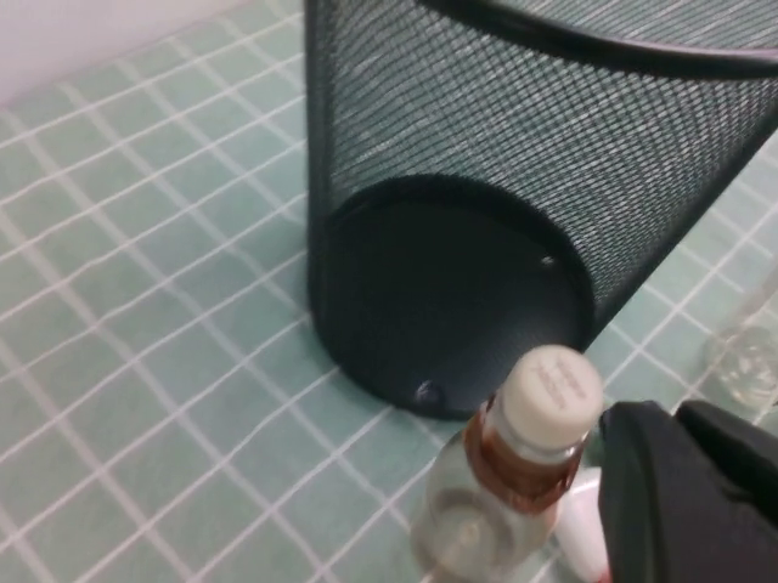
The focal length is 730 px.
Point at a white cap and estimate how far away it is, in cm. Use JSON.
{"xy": [552, 389], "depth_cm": 24.5}
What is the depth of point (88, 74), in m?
0.557
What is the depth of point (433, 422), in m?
0.414
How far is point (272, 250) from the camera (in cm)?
47.6
